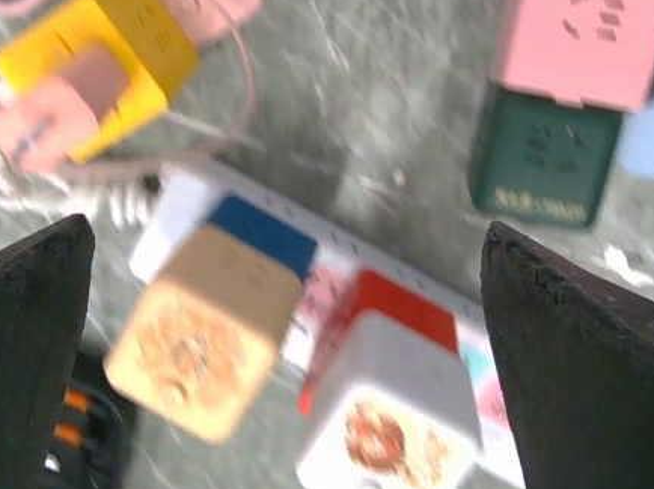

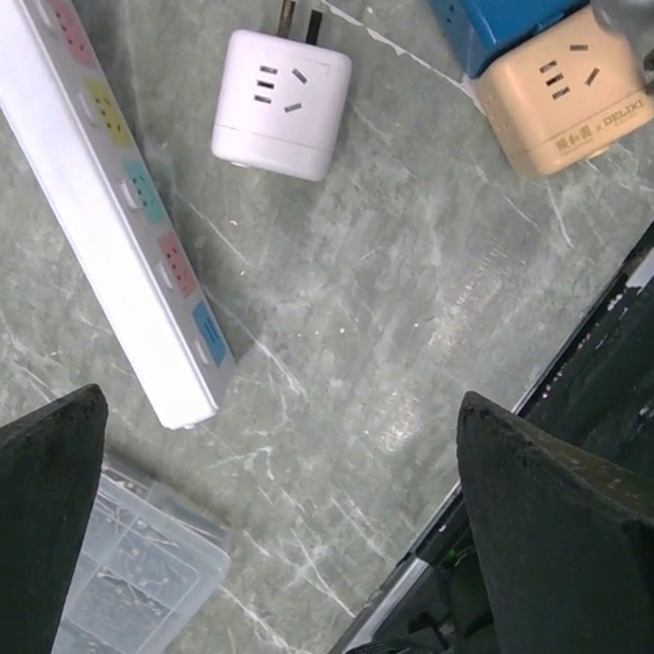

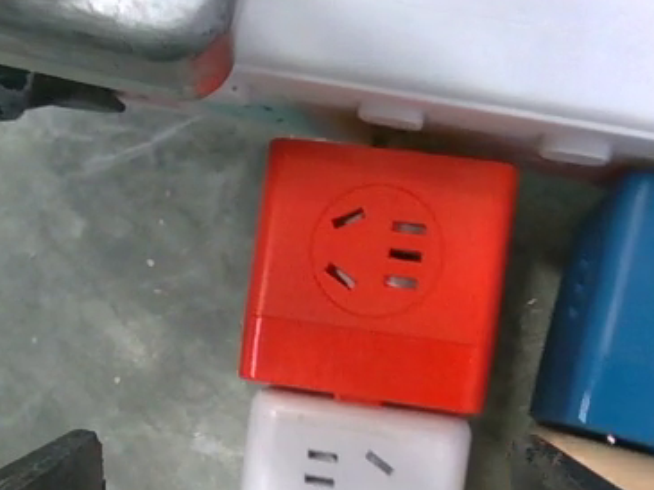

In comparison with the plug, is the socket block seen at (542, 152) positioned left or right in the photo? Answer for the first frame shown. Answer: Right
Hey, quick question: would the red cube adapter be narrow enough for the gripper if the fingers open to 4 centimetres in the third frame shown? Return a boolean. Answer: False
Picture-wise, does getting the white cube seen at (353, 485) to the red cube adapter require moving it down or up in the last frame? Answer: Up
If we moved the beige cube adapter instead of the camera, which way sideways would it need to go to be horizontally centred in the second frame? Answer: Left
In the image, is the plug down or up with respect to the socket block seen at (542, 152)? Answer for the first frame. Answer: Down
